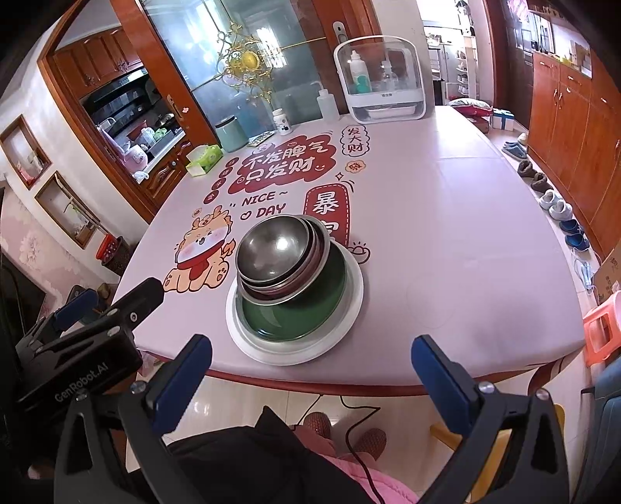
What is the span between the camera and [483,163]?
1.366 ft

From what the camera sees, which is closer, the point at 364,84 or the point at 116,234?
the point at 364,84

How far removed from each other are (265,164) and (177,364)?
2.287ft

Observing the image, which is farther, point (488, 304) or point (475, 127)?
point (475, 127)

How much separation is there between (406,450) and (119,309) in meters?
1.042

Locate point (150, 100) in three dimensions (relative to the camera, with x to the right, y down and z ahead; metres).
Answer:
(-1.708, -1.769, 1.590)

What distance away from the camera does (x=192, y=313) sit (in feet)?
1.382

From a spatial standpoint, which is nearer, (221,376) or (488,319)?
(488,319)

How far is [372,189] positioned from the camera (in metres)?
0.465

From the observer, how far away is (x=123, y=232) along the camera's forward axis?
1447mm

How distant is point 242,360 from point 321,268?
19.2 cm

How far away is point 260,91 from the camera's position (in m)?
0.735

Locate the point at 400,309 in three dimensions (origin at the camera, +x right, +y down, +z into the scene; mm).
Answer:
(123, 59, 310)

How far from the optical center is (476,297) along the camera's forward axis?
0.916 ft

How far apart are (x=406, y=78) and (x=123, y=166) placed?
1621 millimetres

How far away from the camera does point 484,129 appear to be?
5.319ft

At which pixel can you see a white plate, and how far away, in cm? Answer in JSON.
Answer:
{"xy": [349, 321], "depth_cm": 30.3}

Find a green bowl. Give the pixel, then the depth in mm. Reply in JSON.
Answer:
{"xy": [299, 314], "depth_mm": 308}

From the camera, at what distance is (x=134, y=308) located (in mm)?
104
